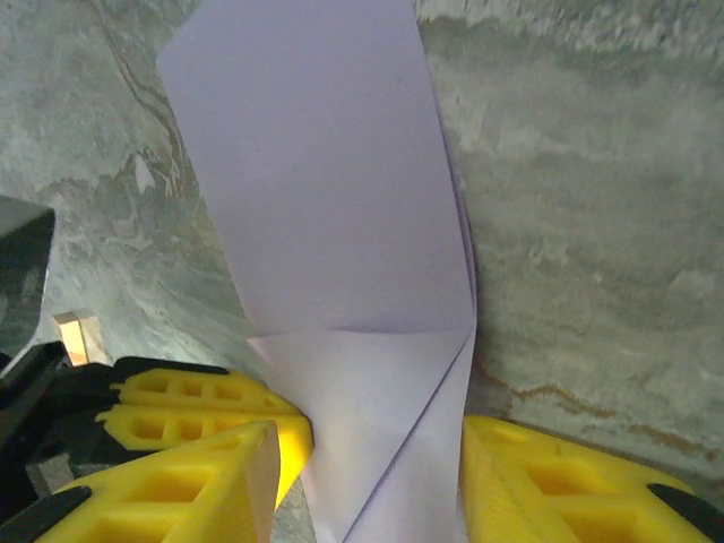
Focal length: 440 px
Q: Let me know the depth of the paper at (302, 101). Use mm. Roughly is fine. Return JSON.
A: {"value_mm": 119}
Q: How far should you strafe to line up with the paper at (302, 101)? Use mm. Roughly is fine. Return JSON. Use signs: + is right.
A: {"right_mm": -17}
